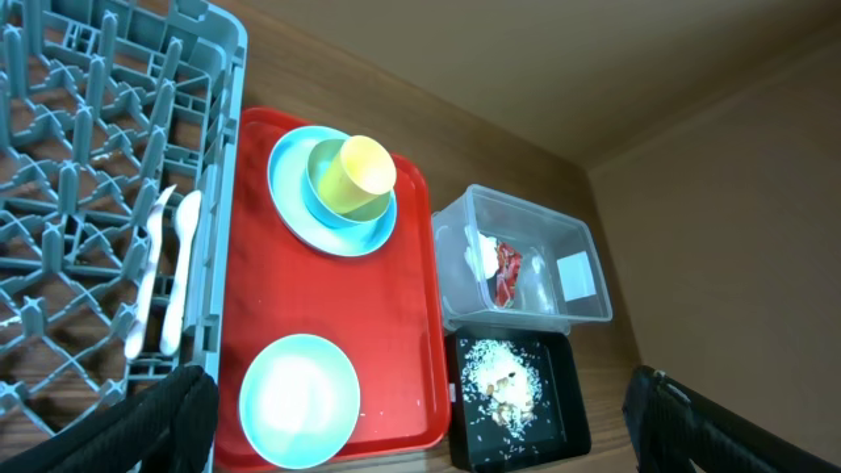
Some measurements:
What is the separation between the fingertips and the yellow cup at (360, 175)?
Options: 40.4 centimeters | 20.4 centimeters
40.4 centimeters

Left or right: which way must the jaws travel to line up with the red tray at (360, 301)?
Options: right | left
left

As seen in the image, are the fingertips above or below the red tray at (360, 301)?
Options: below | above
below

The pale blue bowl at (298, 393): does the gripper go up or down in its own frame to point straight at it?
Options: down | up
down

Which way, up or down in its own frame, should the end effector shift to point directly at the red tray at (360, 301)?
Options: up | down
down

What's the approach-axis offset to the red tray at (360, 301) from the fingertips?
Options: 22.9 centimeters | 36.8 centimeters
36.8 centimeters

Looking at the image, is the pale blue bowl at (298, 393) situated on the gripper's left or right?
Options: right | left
left

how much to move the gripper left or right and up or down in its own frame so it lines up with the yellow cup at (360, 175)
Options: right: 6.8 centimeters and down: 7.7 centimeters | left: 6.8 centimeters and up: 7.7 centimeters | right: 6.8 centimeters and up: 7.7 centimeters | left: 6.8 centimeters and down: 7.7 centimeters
left: 6.8 centimeters and down: 7.7 centimeters

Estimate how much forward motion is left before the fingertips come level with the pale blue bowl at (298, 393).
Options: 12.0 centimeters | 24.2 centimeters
24.2 centimeters

